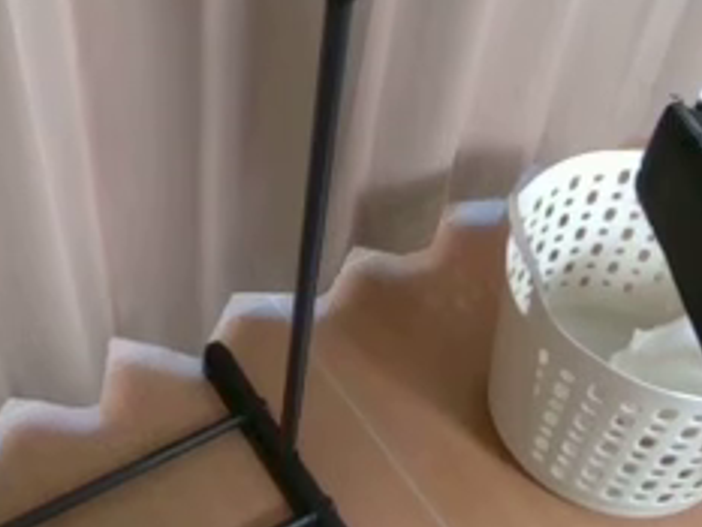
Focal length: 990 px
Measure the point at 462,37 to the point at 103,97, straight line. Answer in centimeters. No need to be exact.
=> approximately 47 centimeters
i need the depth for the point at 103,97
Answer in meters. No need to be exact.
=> approximately 1.04 meters
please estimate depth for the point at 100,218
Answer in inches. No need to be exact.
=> approximately 47 inches
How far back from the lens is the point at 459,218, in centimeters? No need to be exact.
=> approximately 166 centimeters
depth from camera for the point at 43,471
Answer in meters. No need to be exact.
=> approximately 1.29 meters
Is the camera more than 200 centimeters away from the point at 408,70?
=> no
